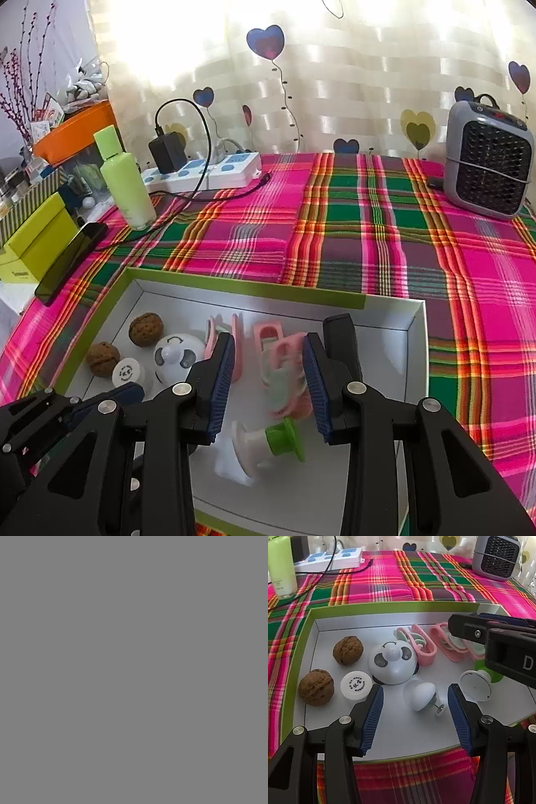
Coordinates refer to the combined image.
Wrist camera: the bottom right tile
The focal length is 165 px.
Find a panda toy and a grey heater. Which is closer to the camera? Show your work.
Panda toy: pixel (392, 663), depth ~ 13.8 cm
Grey heater: pixel (495, 552), depth ~ 30.1 cm
Compare the depths: 13.8 < 30.1
Answer: panda toy
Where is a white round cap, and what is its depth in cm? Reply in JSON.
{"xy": [356, 684], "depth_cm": 11.9}
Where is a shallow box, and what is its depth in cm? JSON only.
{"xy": [300, 641], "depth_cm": 12.3}
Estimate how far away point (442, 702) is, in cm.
14.0
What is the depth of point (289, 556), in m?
0.180
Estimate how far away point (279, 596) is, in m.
0.205
